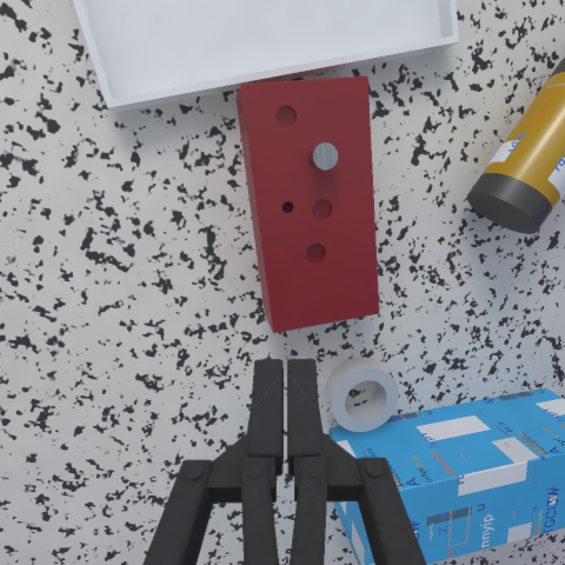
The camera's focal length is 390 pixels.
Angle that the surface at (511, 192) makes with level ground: 41 degrees
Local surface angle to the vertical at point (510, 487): 90 degrees
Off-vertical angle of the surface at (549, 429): 0 degrees
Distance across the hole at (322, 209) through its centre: 0.012 m
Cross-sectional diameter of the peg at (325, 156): 0.014 m
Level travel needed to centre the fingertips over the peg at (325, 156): 0.084 m
